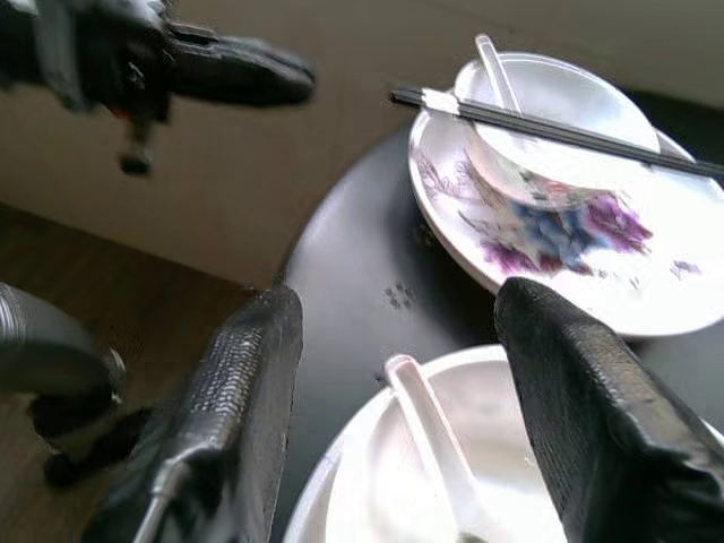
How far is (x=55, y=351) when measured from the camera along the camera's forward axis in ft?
1.457

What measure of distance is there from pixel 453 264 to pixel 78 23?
215mm

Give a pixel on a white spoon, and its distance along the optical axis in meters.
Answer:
(436,454), 0.176 meters

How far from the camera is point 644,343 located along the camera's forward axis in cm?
26.2

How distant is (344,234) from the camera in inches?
10.88

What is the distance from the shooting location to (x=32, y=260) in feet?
3.149

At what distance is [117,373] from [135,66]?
45.8 cm

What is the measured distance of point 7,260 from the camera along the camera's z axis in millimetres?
950

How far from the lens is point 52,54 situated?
0.186 m

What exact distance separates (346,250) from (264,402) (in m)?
0.204

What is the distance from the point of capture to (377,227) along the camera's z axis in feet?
0.929

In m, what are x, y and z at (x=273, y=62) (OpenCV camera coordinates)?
(-0.044, -0.104, 0.232)

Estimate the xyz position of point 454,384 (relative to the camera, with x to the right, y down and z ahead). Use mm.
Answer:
(39, 49, 190)

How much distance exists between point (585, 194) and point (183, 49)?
0.751 feet

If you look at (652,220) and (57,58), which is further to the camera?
(652,220)

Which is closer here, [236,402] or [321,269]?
[236,402]

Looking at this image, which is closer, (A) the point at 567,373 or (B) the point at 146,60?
(A) the point at 567,373

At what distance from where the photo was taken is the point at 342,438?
0.174 metres
